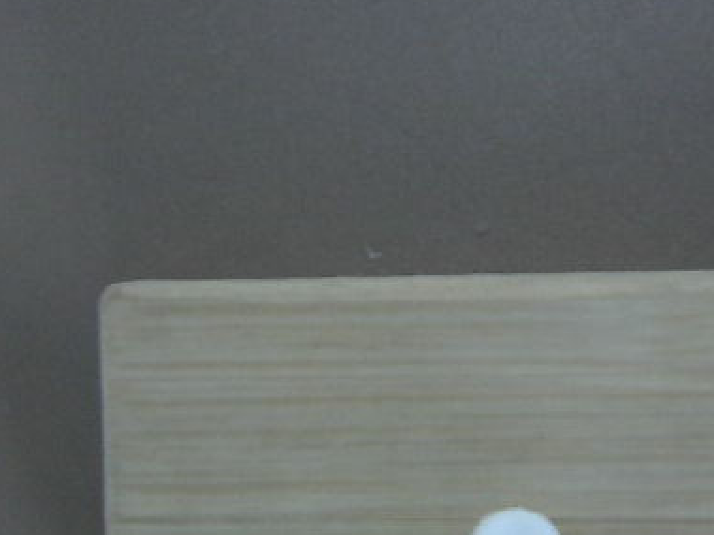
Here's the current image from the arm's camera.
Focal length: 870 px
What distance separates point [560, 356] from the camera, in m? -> Along the camera's viewing axis, point [560, 356] is 0.146 metres out.
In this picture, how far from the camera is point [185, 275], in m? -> Along the camera's viewing axis, point [185, 275] is 0.172 metres out.
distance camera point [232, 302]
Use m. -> In camera coordinates, point [232, 302] has a depth of 0.154 metres.
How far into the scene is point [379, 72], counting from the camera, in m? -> Measured from the camera, point [379, 72] is 0.167 metres away.
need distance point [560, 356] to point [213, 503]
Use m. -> Taking depth into account, point [560, 356] and point [213, 503] are 0.065 metres apart.
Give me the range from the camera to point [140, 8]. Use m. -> Along the camera's viewing axis, point [140, 8] is 0.173 metres out.
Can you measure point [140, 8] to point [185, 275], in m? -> Point [140, 8] and point [185, 275] are 0.052 metres apart.
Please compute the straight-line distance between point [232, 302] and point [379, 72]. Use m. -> In the real scene, point [232, 302] and point [379, 72] are separated by 0.052 metres, point to point.
